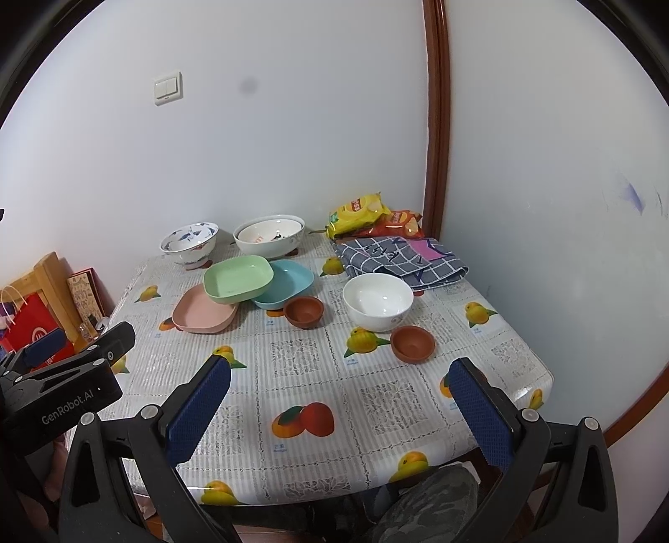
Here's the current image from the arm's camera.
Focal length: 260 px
Input: the depth at pixel x=361, y=222 in cm? No need to be exact. Return JSON.
Output: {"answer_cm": 67}
Input: Based on this photo, what's the distance between pixel x=295, y=352 and pixel x=456, y=226 in cm? No need to be exact. Return JSON.
Output: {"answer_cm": 63}
Input: distance from camera to pixel x=172, y=404 in cm? No need to be exact. Return JSON.
Output: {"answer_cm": 7}
Input: Is pixel x=456, y=226 at less than 160cm from the camera? Return JSON.
Output: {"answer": true}
